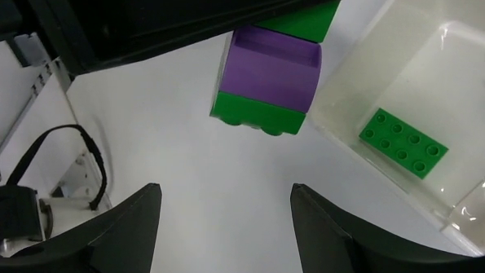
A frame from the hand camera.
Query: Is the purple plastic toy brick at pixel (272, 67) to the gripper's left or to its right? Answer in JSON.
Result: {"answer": "right"}
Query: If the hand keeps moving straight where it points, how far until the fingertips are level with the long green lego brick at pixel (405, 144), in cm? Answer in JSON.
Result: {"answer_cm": 9.3}
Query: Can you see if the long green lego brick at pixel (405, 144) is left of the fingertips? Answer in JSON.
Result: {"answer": false}
